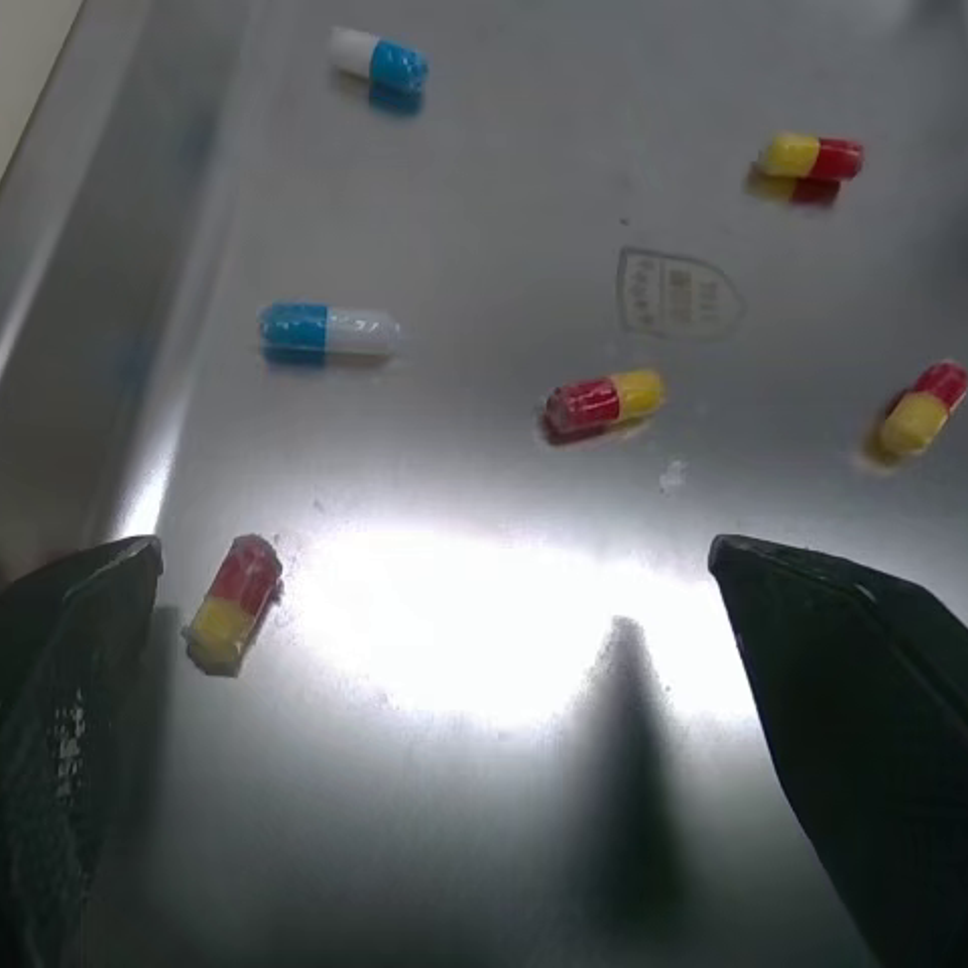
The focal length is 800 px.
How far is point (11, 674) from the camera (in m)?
0.063
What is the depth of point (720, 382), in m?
0.135
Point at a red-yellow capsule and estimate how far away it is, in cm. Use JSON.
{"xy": [230, 601], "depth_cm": 10.7}
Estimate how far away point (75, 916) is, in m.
0.068
